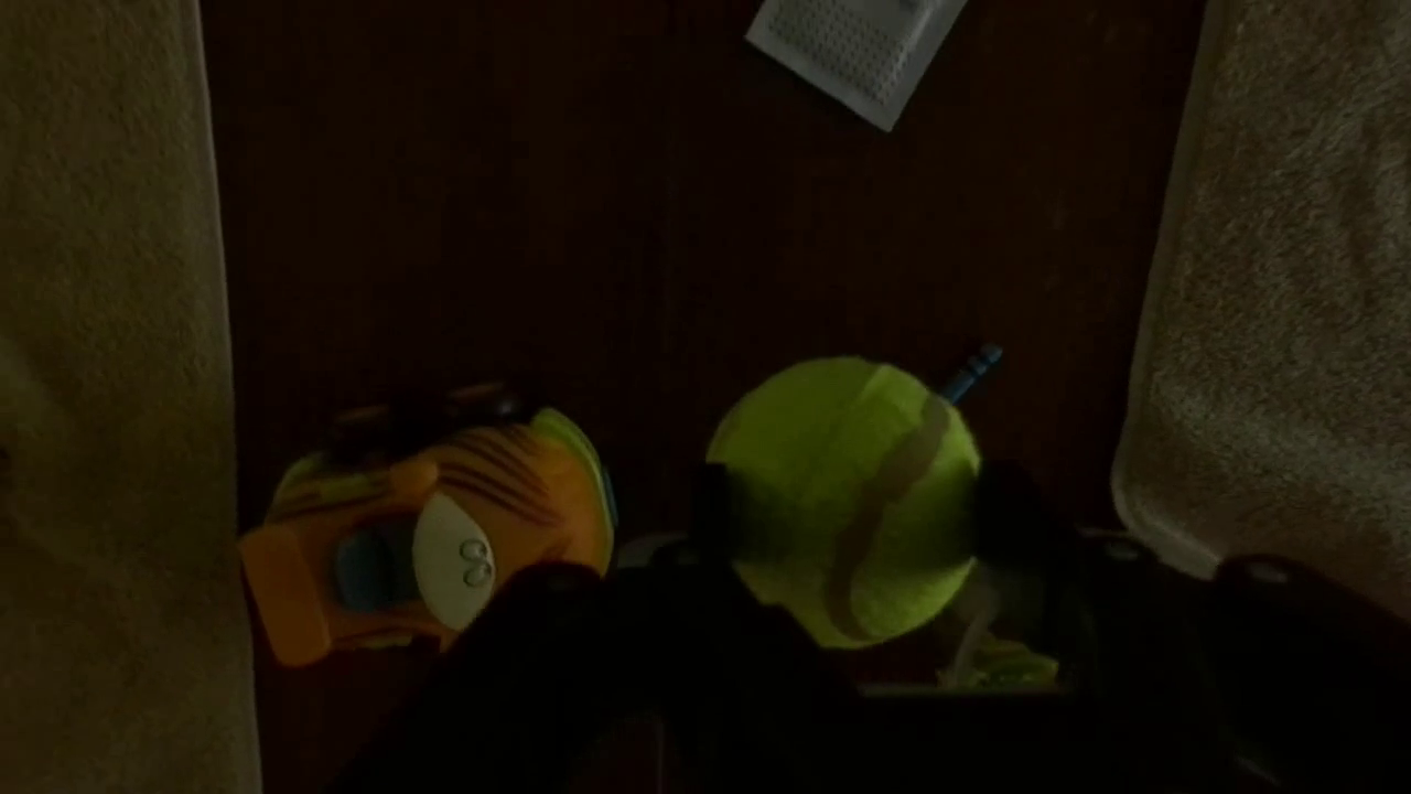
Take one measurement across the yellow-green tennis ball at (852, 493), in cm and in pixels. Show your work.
Real size ≈ 6.1 cm
Opposite edges: (818, 359), (889, 640)
Size in the image = sqrt((889 - 818)^2 + (640 - 359)^2) = 290 px
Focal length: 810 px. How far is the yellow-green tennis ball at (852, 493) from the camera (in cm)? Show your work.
Depth = focal length * real size / size in the image = 810 * 6.1 / 290 = 17.0 cm
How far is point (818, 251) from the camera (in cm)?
31.7
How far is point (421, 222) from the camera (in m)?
0.305
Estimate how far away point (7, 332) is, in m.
0.294
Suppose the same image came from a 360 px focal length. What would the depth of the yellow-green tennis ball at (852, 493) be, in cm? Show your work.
Depth = focal length * real size / size in the image = 360 * 6.1 / 290 = 7.6 cm
